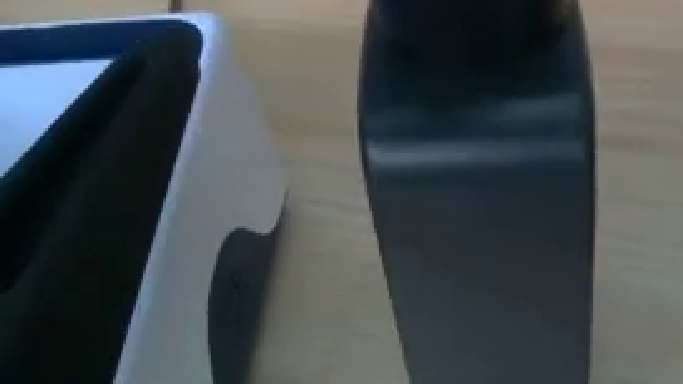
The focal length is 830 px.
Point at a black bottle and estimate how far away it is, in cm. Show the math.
Position in the image: (475, 234)
Endpoints: (357, 126), (593, 112)
Size in the image = √((593 − 357)² + (126 − 112)²) = 236 px
Actual size ≈ 3.4 cm
Distance from the camera = focal length × actual size / size in the image = 830 × 3.4 / 236 = 12.0 cm
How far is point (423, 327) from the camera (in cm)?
14.5
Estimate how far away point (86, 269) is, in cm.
8.4
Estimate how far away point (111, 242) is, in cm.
9.1
